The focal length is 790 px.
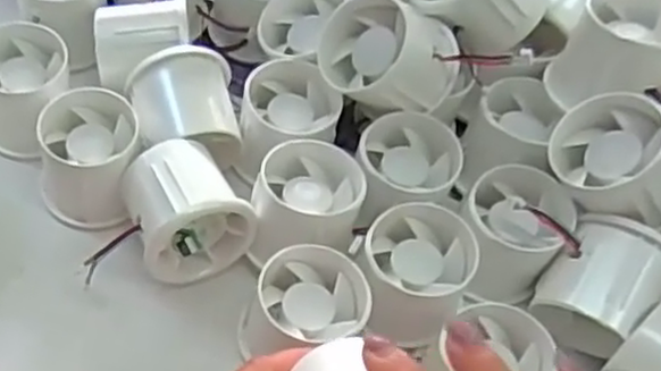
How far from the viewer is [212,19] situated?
486mm

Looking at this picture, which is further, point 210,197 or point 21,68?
point 21,68

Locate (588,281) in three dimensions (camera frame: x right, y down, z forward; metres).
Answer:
(0.118, 0.047, 0.393)

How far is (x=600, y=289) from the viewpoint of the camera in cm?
39.0

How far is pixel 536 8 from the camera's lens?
17.62 inches

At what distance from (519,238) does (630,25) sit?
0.120 m

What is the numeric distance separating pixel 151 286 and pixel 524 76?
232 millimetres

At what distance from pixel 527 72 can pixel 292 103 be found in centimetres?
12.9

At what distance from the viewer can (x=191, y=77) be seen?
0.420 m

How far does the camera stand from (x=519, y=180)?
1.387ft

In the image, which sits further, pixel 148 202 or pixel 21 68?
pixel 21 68

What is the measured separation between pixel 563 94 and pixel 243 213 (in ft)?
0.577

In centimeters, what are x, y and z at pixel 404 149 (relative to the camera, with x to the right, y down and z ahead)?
(3.6, -1.8, 43.0)

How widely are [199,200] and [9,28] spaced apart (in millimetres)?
155

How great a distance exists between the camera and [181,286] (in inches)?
15.49

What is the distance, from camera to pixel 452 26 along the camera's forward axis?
1.460 feet

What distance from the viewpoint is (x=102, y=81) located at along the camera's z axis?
0.427 m

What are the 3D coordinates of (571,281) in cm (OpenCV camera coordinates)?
(11.2, 4.7, 39.7)

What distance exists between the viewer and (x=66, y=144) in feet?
1.296

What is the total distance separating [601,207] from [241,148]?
17.8 centimetres
